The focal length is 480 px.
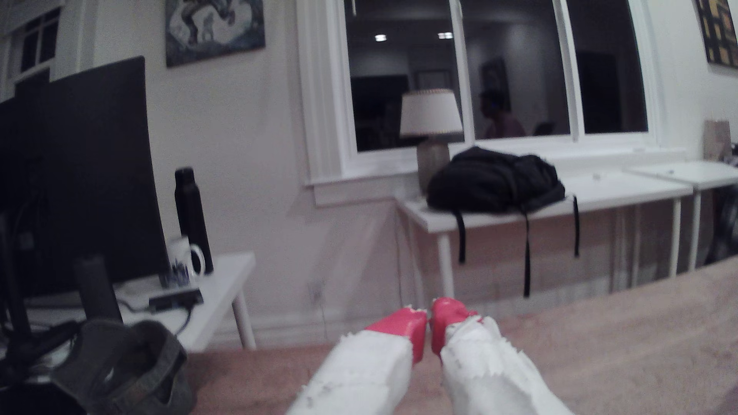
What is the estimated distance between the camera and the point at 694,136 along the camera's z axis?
139.2cm

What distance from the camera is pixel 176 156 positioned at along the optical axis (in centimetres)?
134.3

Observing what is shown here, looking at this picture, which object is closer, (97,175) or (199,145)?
(97,175)

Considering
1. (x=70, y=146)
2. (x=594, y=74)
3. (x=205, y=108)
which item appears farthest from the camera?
(x=594, y=74)

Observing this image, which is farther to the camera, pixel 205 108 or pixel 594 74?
pixel 594 74

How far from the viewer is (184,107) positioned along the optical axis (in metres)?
1.315

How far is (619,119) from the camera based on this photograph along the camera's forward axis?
150.7 cm

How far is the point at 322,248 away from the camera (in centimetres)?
147.8

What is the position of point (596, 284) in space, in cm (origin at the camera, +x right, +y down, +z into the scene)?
(78.4, 25.7, 161.9)

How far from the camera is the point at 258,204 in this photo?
1417 mm

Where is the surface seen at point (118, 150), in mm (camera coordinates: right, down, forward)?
(-366, -91, 541)

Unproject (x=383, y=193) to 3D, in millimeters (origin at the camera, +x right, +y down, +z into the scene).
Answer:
(-13, -73, 1455)

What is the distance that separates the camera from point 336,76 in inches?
53.24

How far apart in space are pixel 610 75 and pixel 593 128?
221mm

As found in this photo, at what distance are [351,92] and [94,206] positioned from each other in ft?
3.159

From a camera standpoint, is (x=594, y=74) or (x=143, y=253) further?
(x=594, y=74)

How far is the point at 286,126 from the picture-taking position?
1375mm

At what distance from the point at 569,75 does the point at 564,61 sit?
0.168 feet

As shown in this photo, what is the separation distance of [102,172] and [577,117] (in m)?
1.432

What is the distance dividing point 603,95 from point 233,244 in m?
1.358

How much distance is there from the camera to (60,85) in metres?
0.491

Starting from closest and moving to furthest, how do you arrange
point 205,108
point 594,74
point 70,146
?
1. point 70,146
2. point 205,108
3. point 594,74

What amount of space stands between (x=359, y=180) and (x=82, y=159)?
38.71 inches
